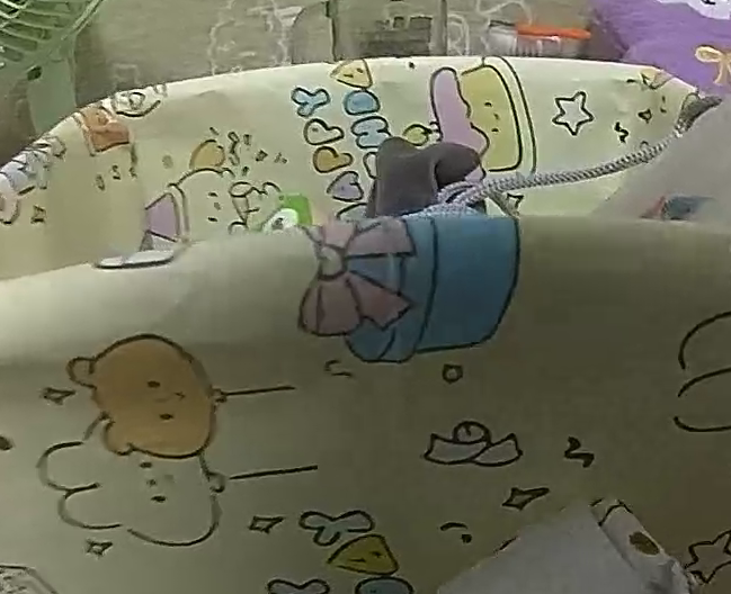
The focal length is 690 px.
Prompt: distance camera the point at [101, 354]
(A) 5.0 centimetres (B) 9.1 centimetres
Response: (B)

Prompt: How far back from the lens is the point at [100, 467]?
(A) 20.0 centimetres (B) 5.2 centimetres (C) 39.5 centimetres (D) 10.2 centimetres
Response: (D)

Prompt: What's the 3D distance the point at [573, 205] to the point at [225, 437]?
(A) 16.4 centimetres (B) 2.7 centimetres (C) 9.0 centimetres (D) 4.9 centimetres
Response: (A)

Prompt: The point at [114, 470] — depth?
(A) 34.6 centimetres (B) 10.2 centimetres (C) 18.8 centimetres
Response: (B)

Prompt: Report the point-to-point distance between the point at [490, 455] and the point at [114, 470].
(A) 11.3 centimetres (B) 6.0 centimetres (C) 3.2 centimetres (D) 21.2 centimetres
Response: (B)

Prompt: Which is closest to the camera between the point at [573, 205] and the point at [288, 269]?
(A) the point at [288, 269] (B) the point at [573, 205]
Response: (A)

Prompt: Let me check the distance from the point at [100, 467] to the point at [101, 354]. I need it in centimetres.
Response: 2.2 centimetres.

